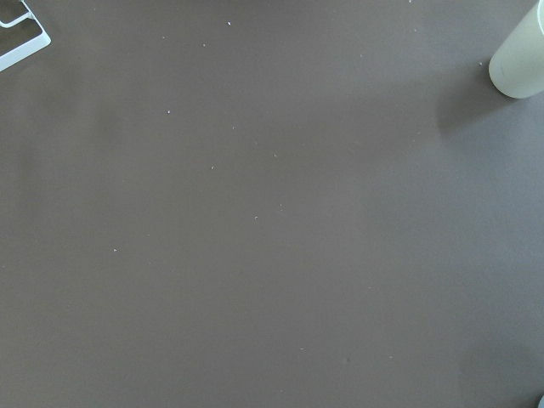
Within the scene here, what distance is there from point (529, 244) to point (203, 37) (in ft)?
1.216

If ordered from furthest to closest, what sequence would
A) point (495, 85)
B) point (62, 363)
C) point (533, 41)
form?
point (495, 85)
point (533, 41)
point (62, 363)

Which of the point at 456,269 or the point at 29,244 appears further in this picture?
the point at 456,269

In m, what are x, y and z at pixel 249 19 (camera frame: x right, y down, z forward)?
(-0.023, -0.187, 0.397)

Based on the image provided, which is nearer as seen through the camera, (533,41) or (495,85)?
(533,41)

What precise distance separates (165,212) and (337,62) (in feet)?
0.735

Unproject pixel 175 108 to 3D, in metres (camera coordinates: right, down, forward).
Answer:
(-0.090, -0.091, 0.367)

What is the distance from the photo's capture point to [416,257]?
0.360 metres

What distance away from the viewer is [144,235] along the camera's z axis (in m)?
0.339

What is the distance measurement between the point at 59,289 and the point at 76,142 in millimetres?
128

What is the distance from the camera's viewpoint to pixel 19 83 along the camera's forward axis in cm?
35.7

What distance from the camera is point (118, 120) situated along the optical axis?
35.9 centimetres

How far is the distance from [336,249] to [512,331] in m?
0.175

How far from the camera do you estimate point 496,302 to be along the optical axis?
358 mm

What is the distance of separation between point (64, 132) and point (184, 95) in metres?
0.111

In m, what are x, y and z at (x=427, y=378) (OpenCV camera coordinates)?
(0.133, 0.147, 0.337)

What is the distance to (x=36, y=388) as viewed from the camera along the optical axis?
304 mm

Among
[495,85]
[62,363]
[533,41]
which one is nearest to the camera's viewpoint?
[62,363]

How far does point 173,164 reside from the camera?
35.5 centimetres

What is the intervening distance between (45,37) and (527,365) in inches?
20.74

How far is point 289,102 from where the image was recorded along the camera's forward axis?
15.00 inches

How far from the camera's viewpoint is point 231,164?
0.361 meters
